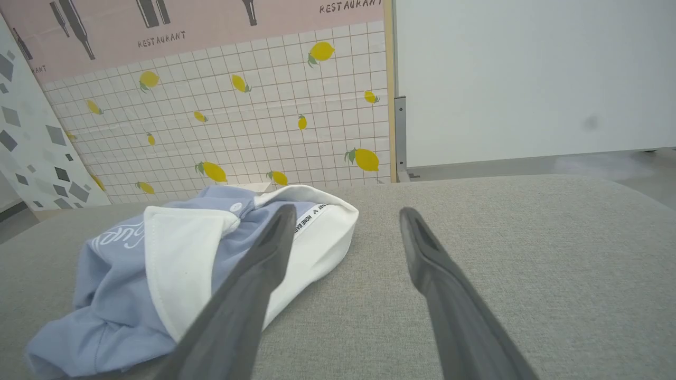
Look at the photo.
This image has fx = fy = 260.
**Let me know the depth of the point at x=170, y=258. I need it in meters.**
Looking through the camera, the point at x=170, y=258 is about 0.196 meters away.

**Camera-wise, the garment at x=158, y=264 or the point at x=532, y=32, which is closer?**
For the garment at x=158, y=264 versus the point at x=532, y=32, closer to the camera is the garment at x=158, y=264.

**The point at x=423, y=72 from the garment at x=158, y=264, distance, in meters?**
The garment at x=158, y=264 lies at a distance from the point at x=423, y=72 of about 0.985 meters.

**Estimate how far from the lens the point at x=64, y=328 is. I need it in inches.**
The distance between the lens and the point at x=64, y=328 is 6.8 inches.

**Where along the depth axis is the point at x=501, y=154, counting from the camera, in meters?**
Measured from the camera, the point at x=501, y=154 is 1.049 meters away.

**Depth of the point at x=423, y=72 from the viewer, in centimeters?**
The point at x=423, y=72 is at a depth of 93.5 centimeters.

